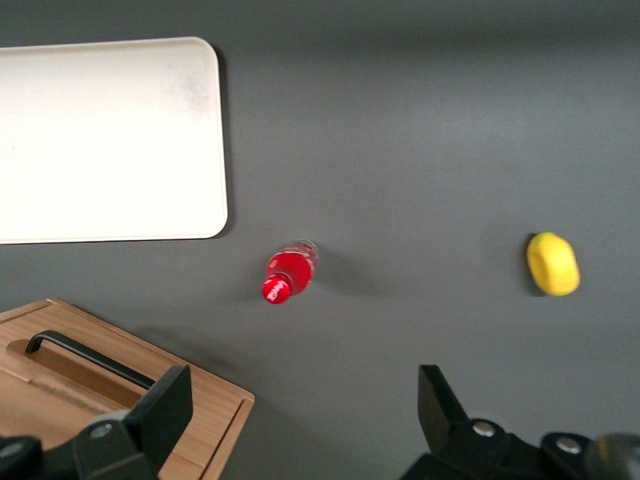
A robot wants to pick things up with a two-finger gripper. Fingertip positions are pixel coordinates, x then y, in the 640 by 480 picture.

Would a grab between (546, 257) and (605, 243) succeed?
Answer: No

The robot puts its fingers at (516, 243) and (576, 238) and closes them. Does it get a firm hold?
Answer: Yes

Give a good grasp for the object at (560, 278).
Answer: [[519, 268], [578, 255]]

